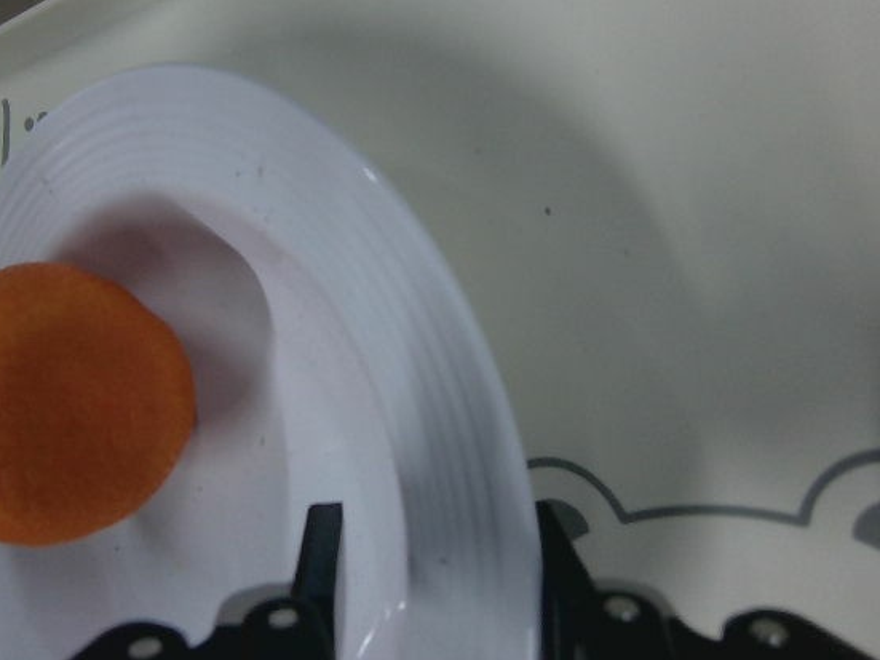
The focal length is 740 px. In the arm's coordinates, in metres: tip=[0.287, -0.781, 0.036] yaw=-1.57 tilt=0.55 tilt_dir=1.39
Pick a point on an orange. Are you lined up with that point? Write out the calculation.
Orange: at (43, 419)
Going straight down, the gripper lands at: (428, 552)
Gap right in the image ~ -0.076 m
Gap up in the image ~ 0.028 m
Image right, in the arm's axes = (cos(yaw), sin(yaw)) = (cos(-1.57), sin(-1.57)) = (0.001, -1.000)
Image up, in the arm's axes = (-sin(yaw), cos(yaw)) = (1.000, 0.001)
Move = gap right * image right + gap up * image up = -0.076 * (0.001, -1.000) + 0.028 * (1.000, 0.001) = (0.028, 0.076) m
Target = tip + move = (0.287, -0.781) + (0.028, 0.076) = (0.315, -0.705) m
Distance to move = sqrt(0.028**2 + 0.076**2) = 0.081 m
Lined up (within 0.02 m)? 0.081 >= 0.02, so no
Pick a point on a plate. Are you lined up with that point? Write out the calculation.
Plate: at (182, 182)
Going straight down, the gripper lands at: (428, 552)
Gap right in the image ~ -0.050 m
Gap up in the image ~ 0.081 m
Image right, in the arm's axes = (cos(yaw), sin(yaw)) = (cos(-1.57), sin(-1.57)) = (0.001, -1.000)
Image up, in the arm's axes = (-sin(yaw), cos(yaw)) = (1.000, 0.001)
Move = gap right * image right + gap up * image up = -0.050 * (0.001, -1.000) + 0.081 * (1.000, 0.001) = (0.081, 0.050) m
Target = tip + move = (0.287, -0.781) + (0.081, 0.050) = (0.368, -0.731) m
Distance to move = sqrt(0.081**2 + 0.050**2) = 0.095 m
Lined up (within 0.02 m)? 0.095 >= 0.02, so no
